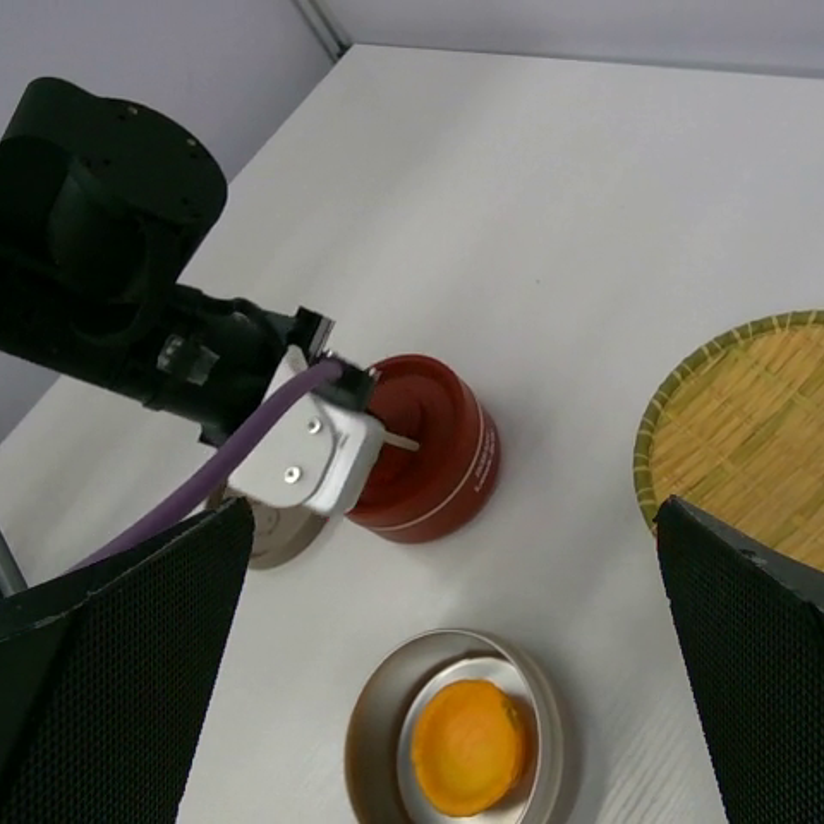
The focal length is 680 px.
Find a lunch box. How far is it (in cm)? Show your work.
Location: (428, 447)
Opposite edges: (414, 543), (446, 366)
Apparent size = sqrt((446 - 414)**2 + (543 - 366)**2) = 180 px
True size ~ 11.4 cm
Distance = focal length * true size / apparent size = 680 * 11.4 / 180 = 43.1 cm
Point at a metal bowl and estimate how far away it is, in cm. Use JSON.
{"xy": [368, 739], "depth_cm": 36.3}
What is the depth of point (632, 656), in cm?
35.4
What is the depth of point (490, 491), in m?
0.440
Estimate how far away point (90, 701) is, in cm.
8.5
